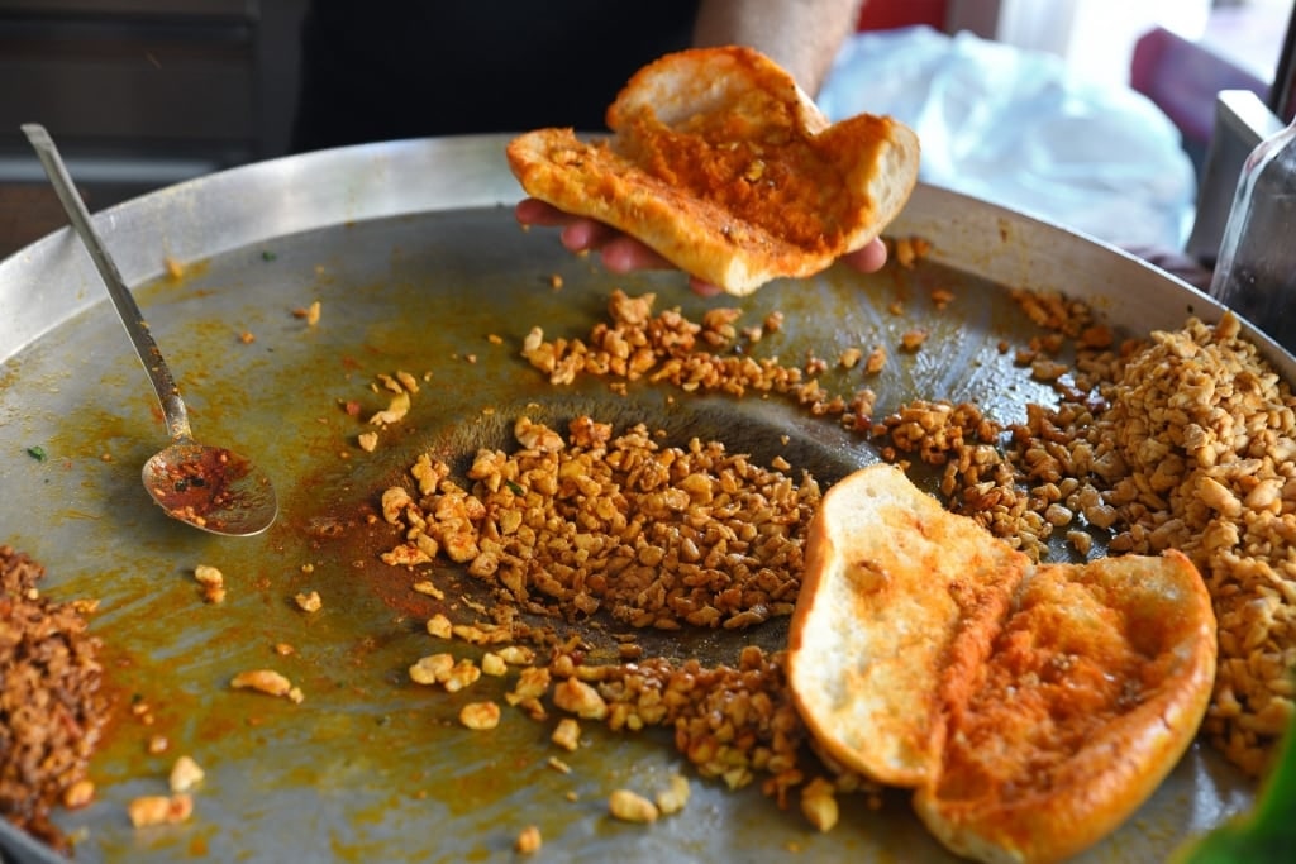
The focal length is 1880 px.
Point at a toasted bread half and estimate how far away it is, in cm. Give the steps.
Location: (725, 171)
Endpoints: (508, 148), (913, 186)
Size in the image = √((913 − 508)² + (186 − 148)²) = 407 px
Actual size ≈ 15.7 cm
Depth = focal length × actual size / size in the image = 1880 × 15.7 / 407 = 72.5 cm
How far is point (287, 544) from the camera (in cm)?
64.3
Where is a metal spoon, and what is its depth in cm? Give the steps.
Location: (185, 462)
Endpoints: (31, 123), (236, 535)
Size in the image = √((236 − 31)² + (535 − 123)²) = 460 px
Actual size ≈ 16.1 cm
Depth = focal length × actual size / size in the image = 1880 × 16.1 / 460 = 65.8 cm
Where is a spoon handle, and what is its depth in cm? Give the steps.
Location: (113, 281)
Endpoints: (33, 123), (187, 437)
Size in the image = √((187 − 33)² + (437 − 123)²) = 350 px
Actual size ≈ 12.6 cm
Depth = focal length × actual size / size in the image = 1880 × 12.6 / 350 = 67.7 cm
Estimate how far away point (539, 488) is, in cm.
70.5
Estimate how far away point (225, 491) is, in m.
0.654
